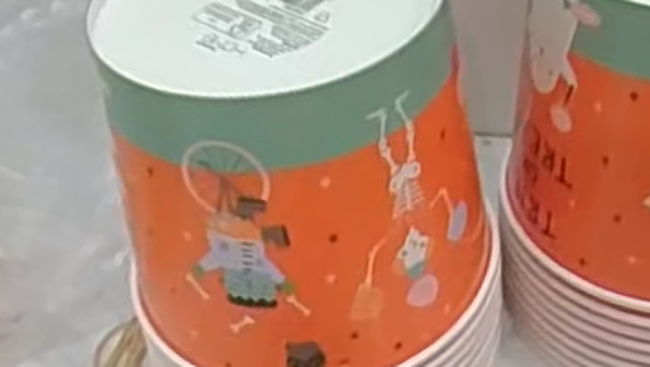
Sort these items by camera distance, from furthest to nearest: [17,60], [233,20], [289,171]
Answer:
[17,60], [233,20], [289,171]

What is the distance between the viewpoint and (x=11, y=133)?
0.504 meters

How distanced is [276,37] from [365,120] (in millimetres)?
52

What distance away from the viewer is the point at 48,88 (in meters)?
0.508

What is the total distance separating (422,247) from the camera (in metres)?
0.384

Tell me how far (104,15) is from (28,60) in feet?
0.444

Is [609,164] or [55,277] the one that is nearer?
[609,164]

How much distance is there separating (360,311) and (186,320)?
70mm

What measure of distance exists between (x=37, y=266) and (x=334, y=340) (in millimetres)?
187

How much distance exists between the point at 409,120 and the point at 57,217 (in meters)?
0.229

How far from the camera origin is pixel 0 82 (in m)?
0.498

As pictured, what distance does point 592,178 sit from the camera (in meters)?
0.394

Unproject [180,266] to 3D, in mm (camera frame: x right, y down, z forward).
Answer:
(-53, 31, 386)

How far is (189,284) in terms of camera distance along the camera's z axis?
0.388 m

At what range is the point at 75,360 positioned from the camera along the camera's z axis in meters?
0.520

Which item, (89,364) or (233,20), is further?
(89,364)

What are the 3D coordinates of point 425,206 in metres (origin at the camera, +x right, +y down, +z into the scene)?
(0.038, 0.008, 0.377)

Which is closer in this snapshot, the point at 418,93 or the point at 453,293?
the point at 418,93

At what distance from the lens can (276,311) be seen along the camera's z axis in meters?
0.380

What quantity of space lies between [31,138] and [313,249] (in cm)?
20.5

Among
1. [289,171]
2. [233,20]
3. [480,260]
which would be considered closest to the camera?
[289,171]

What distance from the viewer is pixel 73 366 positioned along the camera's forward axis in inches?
20.38

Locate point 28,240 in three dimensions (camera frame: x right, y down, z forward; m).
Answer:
(-0.142, 0.027, 0.505)
